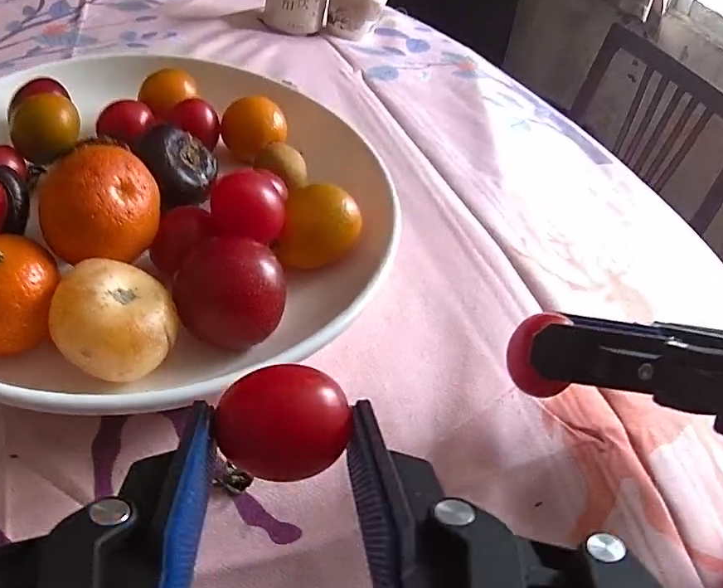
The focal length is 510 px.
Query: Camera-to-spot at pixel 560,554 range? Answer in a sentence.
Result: The depth is 0.078 m.
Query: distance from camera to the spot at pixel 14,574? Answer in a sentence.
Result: The depth is 0.058 m.
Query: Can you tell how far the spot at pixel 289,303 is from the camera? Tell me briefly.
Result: Roughly 0.207 m from the viewpoint.
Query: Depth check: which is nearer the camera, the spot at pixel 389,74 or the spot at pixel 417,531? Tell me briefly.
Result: Closer: the spot at pixel 417,531
